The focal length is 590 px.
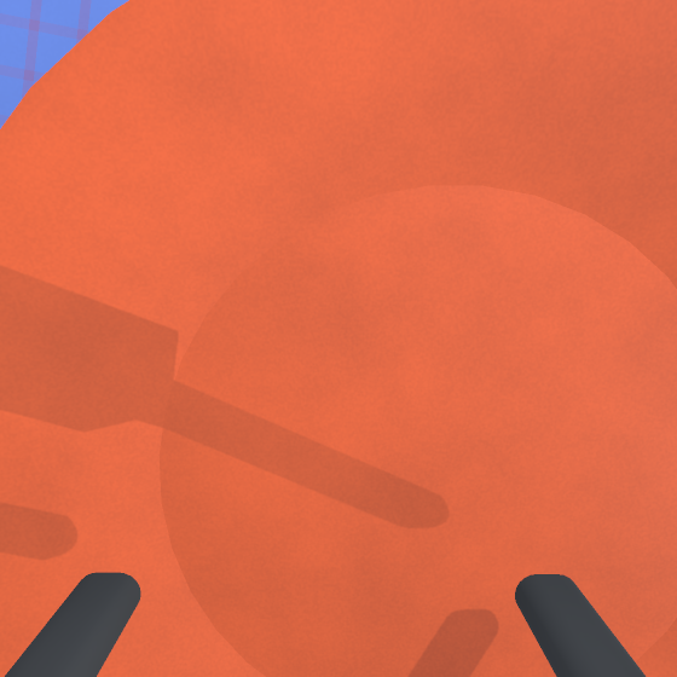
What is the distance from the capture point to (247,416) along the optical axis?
136 millimetres

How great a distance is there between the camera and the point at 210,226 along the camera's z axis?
4.95 inches

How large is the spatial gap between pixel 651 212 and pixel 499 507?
75 millimetres

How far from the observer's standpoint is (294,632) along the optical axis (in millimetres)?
144

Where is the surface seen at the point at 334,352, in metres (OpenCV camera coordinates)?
(-0.001, 0.003, 0.134)

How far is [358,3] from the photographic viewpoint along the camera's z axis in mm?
111

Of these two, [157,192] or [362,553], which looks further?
[362,553]

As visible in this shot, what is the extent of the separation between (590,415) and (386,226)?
0.212ft

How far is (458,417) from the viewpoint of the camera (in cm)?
13.6

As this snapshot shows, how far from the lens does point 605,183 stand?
126 mm

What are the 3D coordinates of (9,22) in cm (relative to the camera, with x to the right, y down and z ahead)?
(-7.1, -6.9, 12.7)

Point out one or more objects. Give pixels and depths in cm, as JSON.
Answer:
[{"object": "plate", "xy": [343, 333], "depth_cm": 13.3}]

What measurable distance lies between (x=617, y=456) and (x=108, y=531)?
0.394ft

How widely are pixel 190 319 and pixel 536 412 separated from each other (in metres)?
0.082

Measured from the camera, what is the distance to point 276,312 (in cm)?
13.2

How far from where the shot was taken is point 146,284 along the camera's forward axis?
0.127 m
